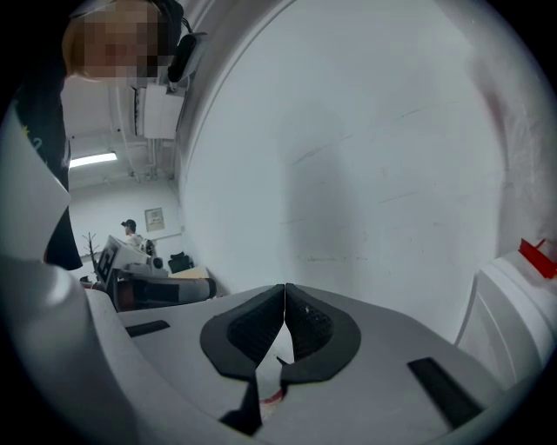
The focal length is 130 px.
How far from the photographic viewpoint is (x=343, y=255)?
32.2 centimetres

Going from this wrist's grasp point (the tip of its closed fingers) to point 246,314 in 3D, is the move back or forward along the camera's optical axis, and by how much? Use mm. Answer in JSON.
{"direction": "back", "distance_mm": 41}

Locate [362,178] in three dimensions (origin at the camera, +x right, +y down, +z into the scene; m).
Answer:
(0.182, -0.097, 0.266)

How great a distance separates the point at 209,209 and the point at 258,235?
26.87 inches

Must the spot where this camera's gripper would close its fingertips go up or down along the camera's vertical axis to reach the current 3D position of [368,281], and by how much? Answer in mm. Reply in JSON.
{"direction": "down", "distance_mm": 99}

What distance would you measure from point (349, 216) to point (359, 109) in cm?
27.0

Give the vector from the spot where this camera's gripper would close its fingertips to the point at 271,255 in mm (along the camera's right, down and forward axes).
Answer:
(-37, 88, 419)

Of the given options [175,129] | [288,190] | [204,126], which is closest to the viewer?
[288,190]

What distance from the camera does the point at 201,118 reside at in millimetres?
1018

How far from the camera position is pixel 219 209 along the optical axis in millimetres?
848

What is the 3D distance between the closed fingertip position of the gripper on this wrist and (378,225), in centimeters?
26.8

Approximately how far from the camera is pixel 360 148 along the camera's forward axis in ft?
0.834

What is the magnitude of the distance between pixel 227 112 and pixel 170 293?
38.14 inches

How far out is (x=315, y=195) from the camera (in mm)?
357

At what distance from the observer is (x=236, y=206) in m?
0.677

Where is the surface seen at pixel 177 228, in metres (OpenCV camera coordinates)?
(-2.580, 0.180, 2.725)

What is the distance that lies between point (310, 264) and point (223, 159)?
30.50 inches

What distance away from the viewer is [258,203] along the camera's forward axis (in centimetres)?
54.0

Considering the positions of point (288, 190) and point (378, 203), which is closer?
point (378, 203)

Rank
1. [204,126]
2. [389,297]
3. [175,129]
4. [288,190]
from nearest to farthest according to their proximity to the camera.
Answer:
1. [389,297]
2. [288,190]
3. [204,126]
4. [175,129]

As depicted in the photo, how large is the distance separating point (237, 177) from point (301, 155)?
39.7cm

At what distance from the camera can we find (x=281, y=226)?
1.533 feet

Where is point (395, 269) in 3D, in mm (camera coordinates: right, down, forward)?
(255, 111, 233)

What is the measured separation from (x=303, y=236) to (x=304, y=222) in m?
0.047

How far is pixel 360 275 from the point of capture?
11.53 inches

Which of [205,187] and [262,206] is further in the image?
[205,187]
